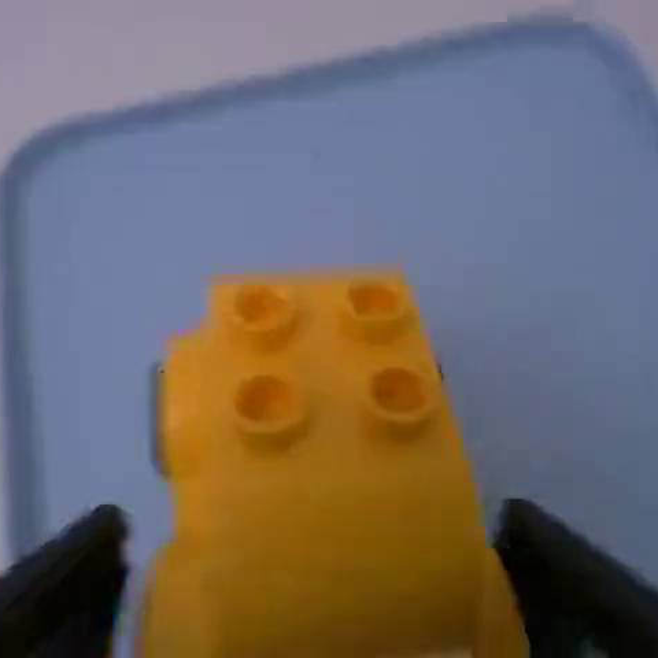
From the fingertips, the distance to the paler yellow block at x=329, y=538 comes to 1.3 in.
